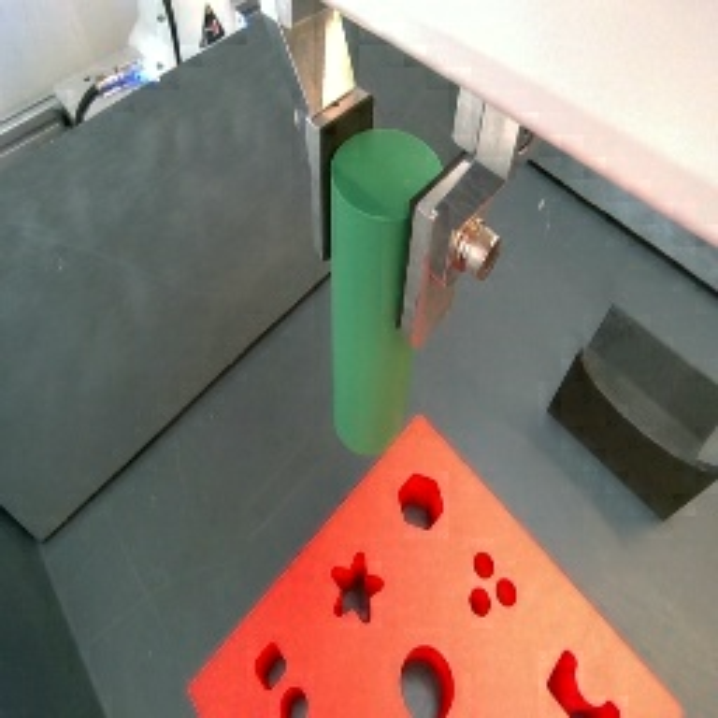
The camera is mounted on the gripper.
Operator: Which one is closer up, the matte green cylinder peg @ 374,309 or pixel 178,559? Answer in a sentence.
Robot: Between the matte green cylinder peg @ 374,309 and pixel 178,559, the one more in the foreground is the matte green cylinder peg @ 374,309.
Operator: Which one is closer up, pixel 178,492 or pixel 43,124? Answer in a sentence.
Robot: Between pixel 178,492 and pixel 43,124, the one more in the foreground is pixel 178,492.
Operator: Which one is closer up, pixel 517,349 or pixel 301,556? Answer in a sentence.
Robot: Between pixel 517,349 and pixel 301,556, the one more in the foreground is pixel 301,556.
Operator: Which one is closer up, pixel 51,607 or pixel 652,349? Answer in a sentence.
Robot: Between pixel 51,607 and pixel 652,349, the one more in the foreground is pixel 51,607.
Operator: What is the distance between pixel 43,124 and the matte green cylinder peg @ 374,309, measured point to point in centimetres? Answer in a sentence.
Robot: The straight-line distance between pixel 43,124 and the matte green cylinder peg @ 374,309 is 74.8 cm.
